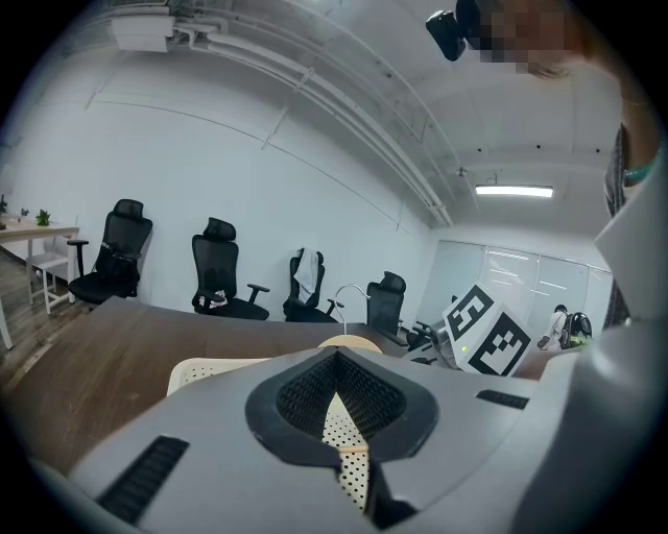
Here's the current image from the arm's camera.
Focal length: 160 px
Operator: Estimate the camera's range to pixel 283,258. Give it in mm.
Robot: Estimated at 1789 mm.
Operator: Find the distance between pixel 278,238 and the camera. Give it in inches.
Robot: Close to 67.7 in.
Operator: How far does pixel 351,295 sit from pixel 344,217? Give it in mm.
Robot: 1171 mm
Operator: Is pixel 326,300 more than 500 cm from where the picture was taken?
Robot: no
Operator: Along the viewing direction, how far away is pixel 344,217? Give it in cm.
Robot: I'd estimate 213.6 cm.
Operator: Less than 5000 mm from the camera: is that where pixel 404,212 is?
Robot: yes
